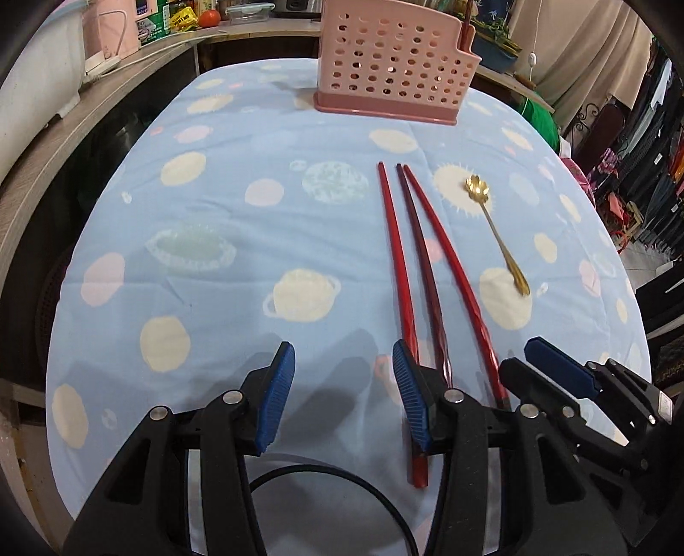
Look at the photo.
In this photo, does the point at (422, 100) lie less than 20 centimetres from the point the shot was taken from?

No.

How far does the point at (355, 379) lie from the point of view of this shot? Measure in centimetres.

I'd estimate 13.3 centimetres.

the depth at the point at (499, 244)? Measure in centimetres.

Approximately 19.2 centimetres.

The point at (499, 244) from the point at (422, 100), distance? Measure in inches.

Estimated: 7.6 inches.

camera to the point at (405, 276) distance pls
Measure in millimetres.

163 millimetres, roughly.

